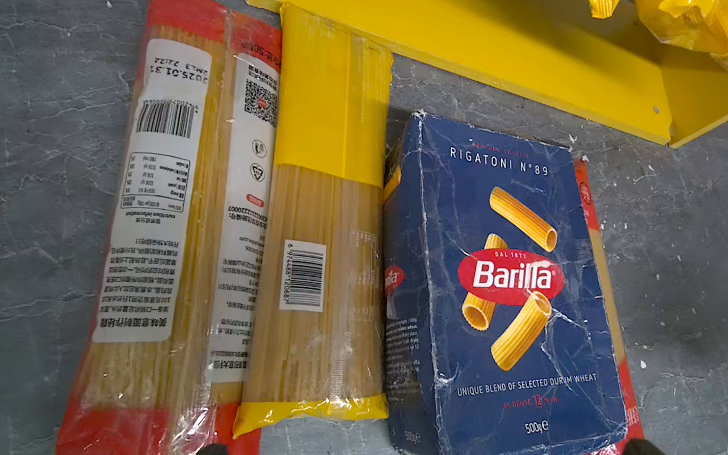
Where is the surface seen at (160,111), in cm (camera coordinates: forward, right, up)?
(24.7, -11.0, 6.0)

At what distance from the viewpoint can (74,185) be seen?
256 millimetres

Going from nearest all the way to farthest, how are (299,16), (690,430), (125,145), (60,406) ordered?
(60,406), (125,145), (299,16), (690,430)

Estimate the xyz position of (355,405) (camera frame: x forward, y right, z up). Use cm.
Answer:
(23.2, -0.3, -9.8)

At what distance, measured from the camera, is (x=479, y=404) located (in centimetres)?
21.2

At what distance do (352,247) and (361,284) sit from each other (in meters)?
0.02

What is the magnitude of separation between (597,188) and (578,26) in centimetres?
19.0

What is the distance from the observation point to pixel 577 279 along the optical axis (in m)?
0.26

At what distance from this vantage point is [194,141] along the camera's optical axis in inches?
9.72

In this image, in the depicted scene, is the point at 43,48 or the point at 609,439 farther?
the point at 43,48

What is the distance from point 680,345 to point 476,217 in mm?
296

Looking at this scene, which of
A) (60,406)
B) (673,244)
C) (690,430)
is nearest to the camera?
(60,406)

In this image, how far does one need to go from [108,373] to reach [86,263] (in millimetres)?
69

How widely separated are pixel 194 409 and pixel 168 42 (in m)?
0.20

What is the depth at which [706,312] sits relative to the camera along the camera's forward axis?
386 mm

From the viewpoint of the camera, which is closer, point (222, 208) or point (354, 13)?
point (222, 208)

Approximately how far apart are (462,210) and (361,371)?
0.11 metres

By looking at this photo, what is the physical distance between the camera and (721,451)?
1.085 ft

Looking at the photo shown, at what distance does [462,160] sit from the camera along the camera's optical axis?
264mm

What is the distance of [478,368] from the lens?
22.1 centimetres

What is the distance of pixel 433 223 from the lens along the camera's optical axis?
9.48 inches

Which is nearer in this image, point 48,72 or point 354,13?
point 48,72

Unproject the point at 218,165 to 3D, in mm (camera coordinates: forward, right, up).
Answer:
(249, -81, 33)
